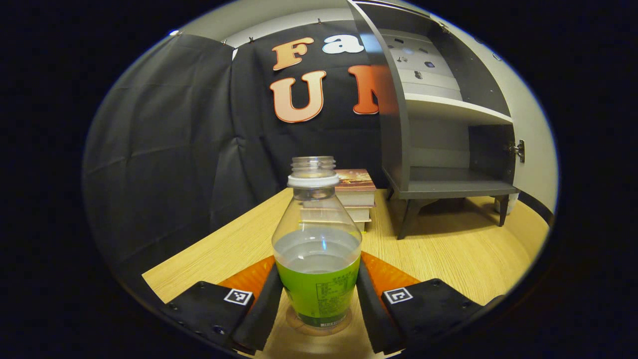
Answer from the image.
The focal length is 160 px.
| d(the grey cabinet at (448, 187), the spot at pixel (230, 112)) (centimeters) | 109.9 |
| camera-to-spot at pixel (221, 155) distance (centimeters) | 76.2 |
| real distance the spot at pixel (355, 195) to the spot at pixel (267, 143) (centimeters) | 67.8 |
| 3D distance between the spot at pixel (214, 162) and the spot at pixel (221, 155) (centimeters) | 6.8 |
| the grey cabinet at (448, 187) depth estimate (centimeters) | 26.1 |
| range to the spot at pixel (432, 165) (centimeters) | 47.0 |
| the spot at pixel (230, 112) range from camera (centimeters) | 79.1 |
